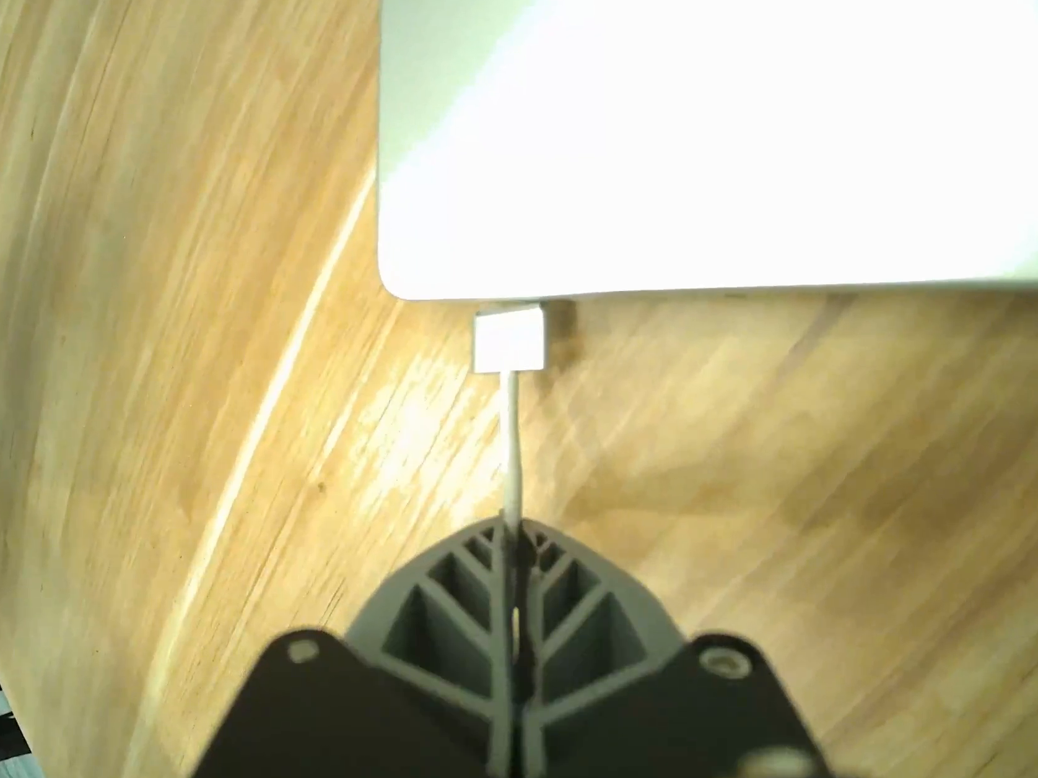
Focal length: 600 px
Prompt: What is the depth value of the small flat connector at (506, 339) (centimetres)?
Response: About 12.2 cm.

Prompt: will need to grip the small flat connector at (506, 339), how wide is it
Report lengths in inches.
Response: About 0.6 in.

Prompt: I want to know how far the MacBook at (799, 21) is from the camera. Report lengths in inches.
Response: About 3.5 in.

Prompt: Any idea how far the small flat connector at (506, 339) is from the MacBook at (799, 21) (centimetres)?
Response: About 7.6 cm.

